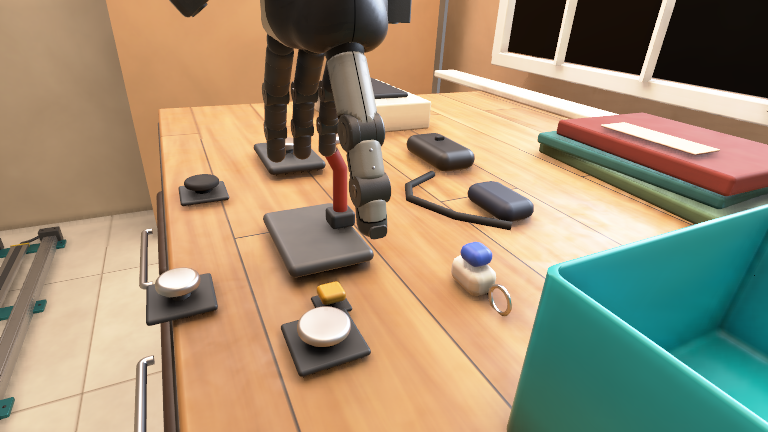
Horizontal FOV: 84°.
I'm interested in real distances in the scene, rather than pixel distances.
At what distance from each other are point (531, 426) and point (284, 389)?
6.57 inches

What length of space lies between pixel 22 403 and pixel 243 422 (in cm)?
122.8

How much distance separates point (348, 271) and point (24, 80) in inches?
76.42

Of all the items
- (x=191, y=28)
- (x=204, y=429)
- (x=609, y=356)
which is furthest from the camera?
(x=191, y=28)

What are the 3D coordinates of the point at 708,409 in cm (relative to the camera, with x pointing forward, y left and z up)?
(15.8, -12.0, -7.1)

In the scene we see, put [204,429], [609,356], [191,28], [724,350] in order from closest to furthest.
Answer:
[609,356]
[204,429]
[724,350]
[191,28]

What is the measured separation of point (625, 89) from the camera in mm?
1222

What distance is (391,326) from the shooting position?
0.368 meters

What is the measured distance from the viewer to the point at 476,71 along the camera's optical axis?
6.799ft

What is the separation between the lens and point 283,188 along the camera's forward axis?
62.0cm

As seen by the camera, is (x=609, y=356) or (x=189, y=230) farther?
(x=189, y=230)

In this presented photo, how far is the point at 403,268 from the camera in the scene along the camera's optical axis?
44.9 centimetres

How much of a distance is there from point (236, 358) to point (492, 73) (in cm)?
191.7

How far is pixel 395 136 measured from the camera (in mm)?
879

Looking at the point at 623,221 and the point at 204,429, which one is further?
the point at 623,221

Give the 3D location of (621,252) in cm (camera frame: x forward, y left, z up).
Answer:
(24.4, -13.6, -2.1)

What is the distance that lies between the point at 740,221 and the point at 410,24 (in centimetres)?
185.9

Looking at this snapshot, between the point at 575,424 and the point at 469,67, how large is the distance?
6.890 feet

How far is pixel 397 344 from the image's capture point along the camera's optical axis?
0.350 meters

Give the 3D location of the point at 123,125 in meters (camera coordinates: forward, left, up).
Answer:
(1.888, 1.153, 0.401)

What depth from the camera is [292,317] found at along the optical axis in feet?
1.225

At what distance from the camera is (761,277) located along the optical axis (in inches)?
13.20

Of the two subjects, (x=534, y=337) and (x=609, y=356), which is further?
(x=534, y=337)
